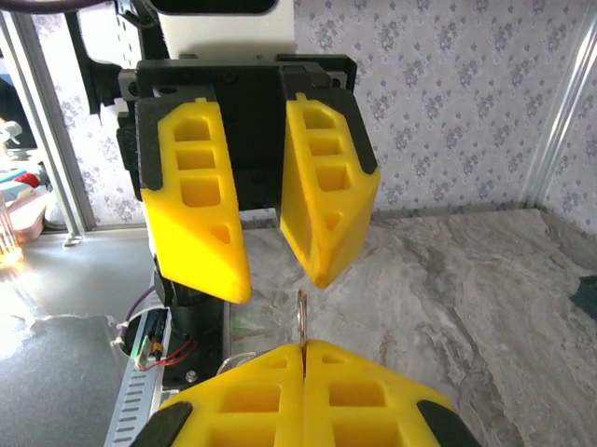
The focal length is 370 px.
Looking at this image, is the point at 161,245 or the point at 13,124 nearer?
the point at 161,245

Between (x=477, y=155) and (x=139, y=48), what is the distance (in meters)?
0.770

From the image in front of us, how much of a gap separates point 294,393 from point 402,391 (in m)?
0.020

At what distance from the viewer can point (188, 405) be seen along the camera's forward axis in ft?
0.209

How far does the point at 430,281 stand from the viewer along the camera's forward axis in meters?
0.608

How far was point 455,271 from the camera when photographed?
631 millimetres

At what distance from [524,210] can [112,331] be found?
86.5 cm

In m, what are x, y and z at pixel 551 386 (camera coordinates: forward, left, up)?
(0.437, -0.305, -0.198)

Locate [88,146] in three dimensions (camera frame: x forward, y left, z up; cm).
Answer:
(67.5, 39.5, 14.4)

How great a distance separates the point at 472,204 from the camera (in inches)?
34.73

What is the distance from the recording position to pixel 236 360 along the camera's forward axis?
466 millimetres

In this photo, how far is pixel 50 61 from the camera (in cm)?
60.0

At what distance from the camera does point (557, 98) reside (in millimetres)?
771

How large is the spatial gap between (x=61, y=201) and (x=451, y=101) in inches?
31.20

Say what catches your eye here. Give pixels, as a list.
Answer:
- keyring [301, 318]

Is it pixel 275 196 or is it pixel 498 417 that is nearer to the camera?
pixel 275 196

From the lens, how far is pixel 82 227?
28.36 inches

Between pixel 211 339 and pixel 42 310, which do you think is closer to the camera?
pixel 211 339
